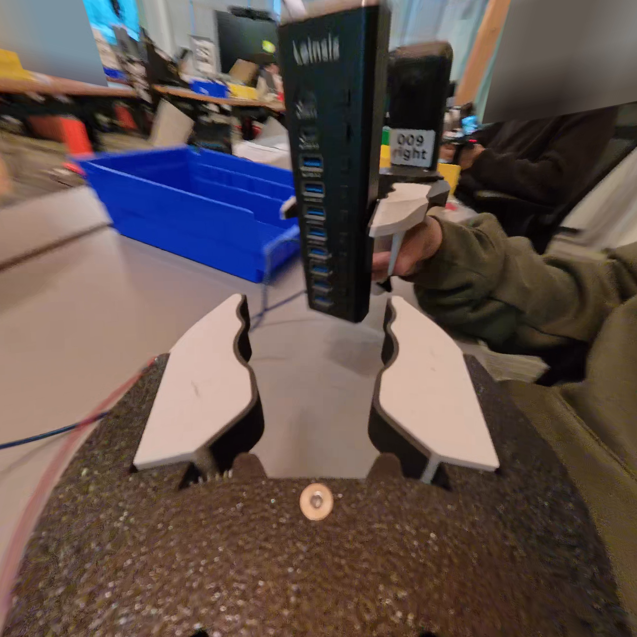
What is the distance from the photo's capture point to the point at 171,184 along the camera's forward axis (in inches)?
19.57

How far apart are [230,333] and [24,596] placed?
0.225 ft

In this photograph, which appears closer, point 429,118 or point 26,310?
point 429,118

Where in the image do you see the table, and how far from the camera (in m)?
[86, 327], 0.275 m

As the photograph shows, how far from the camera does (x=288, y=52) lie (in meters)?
0.124

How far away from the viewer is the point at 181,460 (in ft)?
0.196

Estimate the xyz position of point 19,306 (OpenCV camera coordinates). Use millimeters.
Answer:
(-319, -13, 285)

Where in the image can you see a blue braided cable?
[265,297]

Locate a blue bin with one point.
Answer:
(193, 200)

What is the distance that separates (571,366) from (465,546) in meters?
0.361

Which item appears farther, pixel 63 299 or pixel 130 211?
pixel 130 211

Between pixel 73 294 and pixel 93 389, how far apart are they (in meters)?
0.155

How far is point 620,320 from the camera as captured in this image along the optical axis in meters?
0.229

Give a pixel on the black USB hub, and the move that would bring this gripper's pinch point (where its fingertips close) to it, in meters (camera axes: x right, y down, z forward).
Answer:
(334, 179), offset (0.010, -0.068, 0.008)

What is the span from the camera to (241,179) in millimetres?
498

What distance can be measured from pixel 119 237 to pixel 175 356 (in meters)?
0.450

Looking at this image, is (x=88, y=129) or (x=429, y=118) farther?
(x=88, y=129)

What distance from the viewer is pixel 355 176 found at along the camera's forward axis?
0.145 metres

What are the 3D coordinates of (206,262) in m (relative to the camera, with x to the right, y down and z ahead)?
(-0.161, -0.081, 0.384)

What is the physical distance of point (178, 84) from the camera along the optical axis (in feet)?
9.642

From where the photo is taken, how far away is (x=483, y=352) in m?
0.319
